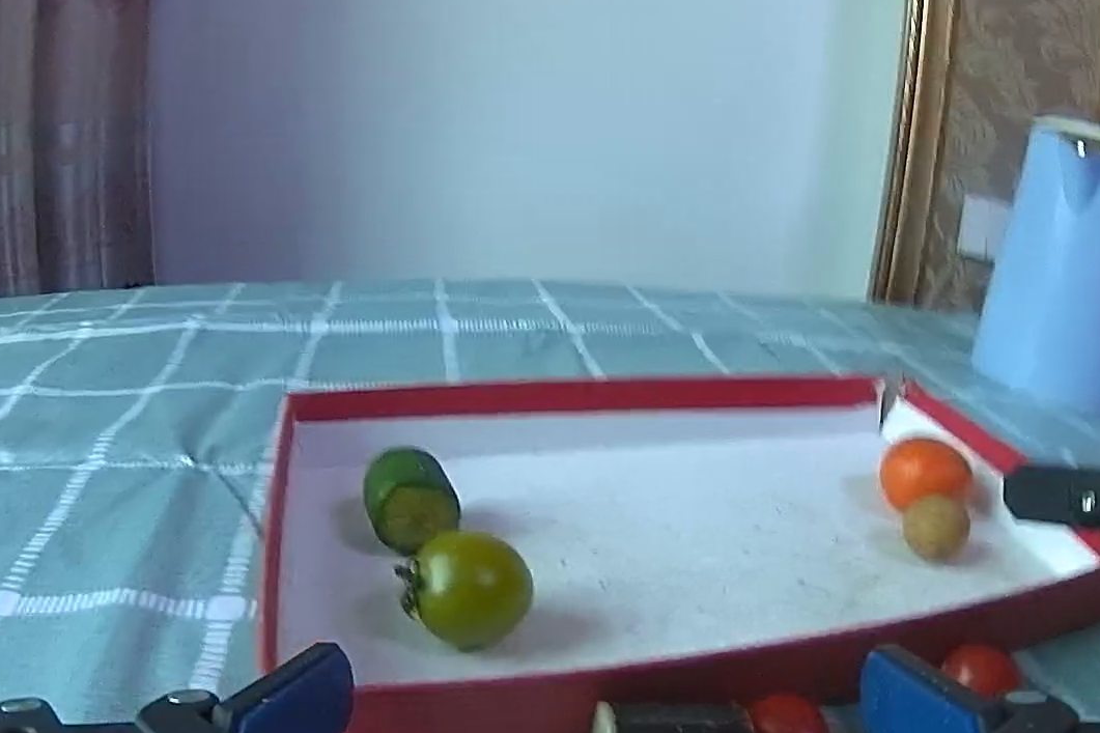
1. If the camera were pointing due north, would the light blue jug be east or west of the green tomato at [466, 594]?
east
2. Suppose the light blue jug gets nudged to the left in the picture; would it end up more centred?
yes
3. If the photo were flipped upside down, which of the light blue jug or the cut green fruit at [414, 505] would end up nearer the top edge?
the cut green fruit
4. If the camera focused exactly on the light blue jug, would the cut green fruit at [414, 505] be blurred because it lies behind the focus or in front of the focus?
in front of the focus
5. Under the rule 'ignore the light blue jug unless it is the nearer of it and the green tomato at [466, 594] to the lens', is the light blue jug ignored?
yes
